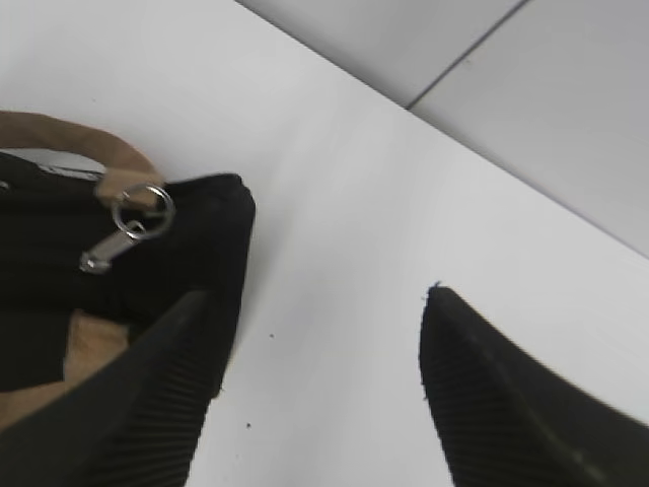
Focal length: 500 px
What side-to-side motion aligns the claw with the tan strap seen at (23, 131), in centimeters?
20.5 cm left.
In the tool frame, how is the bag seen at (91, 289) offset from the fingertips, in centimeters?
15.2 cm left, 10.6 cm down, 19.4 cm forward.
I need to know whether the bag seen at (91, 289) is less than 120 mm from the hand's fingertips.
Nope.
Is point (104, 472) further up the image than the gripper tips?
Nope.
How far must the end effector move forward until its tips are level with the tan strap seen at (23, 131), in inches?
Approximately 10.0 in.
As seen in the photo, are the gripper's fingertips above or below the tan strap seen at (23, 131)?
Below.
